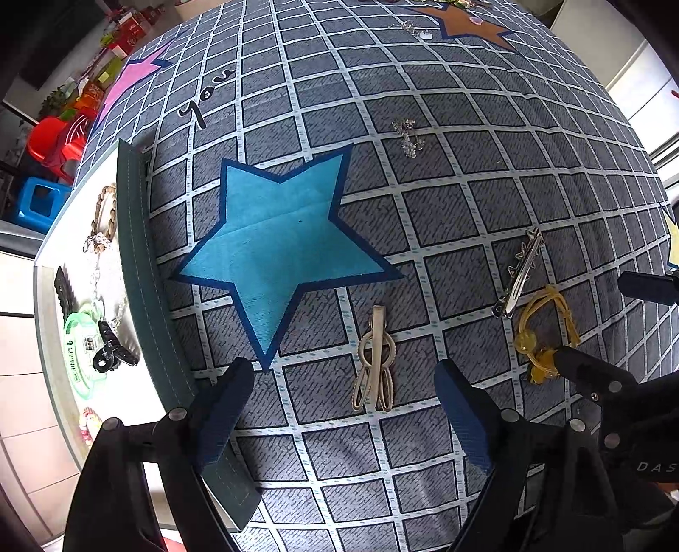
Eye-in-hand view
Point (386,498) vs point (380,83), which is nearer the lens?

Point (386,498).

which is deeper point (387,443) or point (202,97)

Point (202,97).

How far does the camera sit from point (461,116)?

About 140 mm.

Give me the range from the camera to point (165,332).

About 128 mm.

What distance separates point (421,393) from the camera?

About 126 mm.

